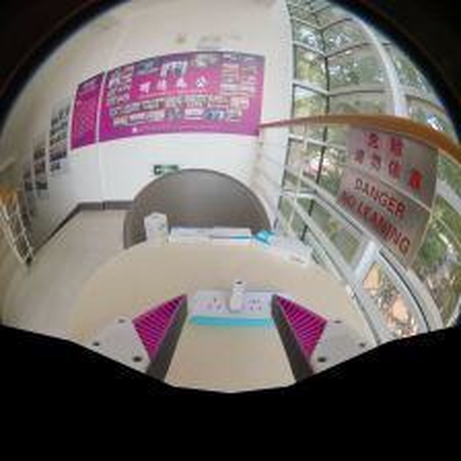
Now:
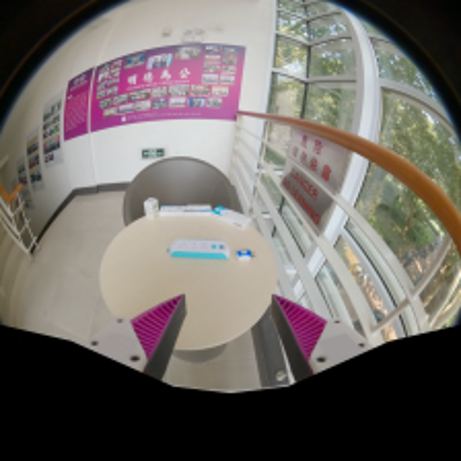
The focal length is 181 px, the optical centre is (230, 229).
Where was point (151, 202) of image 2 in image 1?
[155, 219]
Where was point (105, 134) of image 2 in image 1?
[115, 145]
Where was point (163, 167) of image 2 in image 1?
[177, 180]
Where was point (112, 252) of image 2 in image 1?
[87, 296]
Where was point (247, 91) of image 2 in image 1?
[269, 104]
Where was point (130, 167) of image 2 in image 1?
[140, 184]
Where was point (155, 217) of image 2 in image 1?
[162, 243]
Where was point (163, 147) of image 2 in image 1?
[177, 163]
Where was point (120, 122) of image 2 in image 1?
[131, 133]
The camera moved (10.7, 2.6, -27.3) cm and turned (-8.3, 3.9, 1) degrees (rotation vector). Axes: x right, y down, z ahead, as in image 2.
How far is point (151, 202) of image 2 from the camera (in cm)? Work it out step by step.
In image 1: (155, 219)
Lens distortion: too large to triangulate
Estimated depth ~ 67.2 cm
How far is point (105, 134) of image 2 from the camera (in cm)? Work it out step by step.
In image 1: (115, 145)
Lens distortion: too large to triangulate
Estimated depth ~ 180.9 cm
